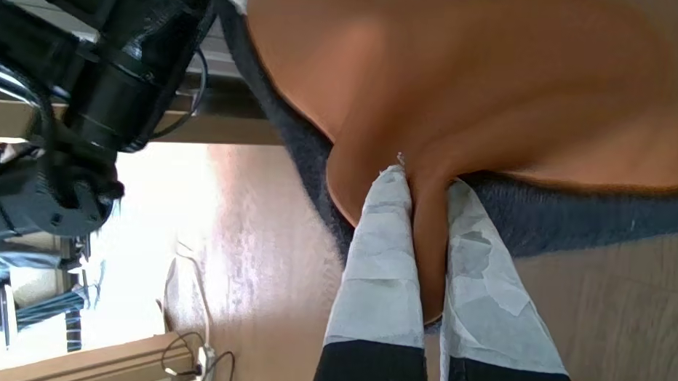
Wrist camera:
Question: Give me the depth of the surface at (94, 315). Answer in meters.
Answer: Roughly 3.23 meters from the viewpoint.

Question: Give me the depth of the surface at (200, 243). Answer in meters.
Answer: Roughly 1.57 meters from the viewpoint.

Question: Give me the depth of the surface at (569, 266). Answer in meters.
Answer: Roughly 0.55 meters from the viewpoint.

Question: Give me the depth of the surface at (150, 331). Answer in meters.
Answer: Roughly 2.10 meters from the viewpoint.

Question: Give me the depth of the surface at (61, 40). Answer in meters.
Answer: Roughly 0.34 meters from the viewpoint.

